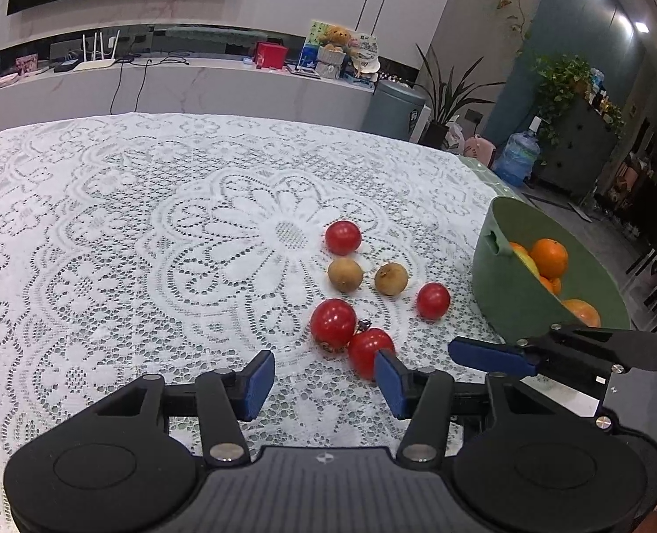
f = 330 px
Quick check: how far is the green bowl located at <499, 289> from the brown fruits located at <345, 274>? Tell me briefly. The distance is about 129 millimetres.
the depth at the brown fruits located at <345, 274>? Tell me briefly. Somewhere near 244 millimetres.
The spot at pixel <276, 134> is further than the green bowl located at <499, 289> by how much? Tell me briefly. Approximately 217 millimetres.
I'd like the distance from the camera to the spot at pixel <495, 397>. Tell me briefly. That's 78 millimetres.
What is the depth value of the spot at pixel <507, 109>? Tell me briefly. Roughly 2099 millimetres.
If I'm looking through this camera, how far away is the spot at pixel <467, 407>? Tell me briefly. 88 millimetres.
What's the distance from my viewpoint to the spot at pixel <241, 185>? Tell me briefly. Estimated at 332 millimetres.
Which one is deeper in the image, the spot at pixel <574, 150> or the spot at pixel <577, 307>? Tell me briefly. The spot at pixel <574, 150> is farther.
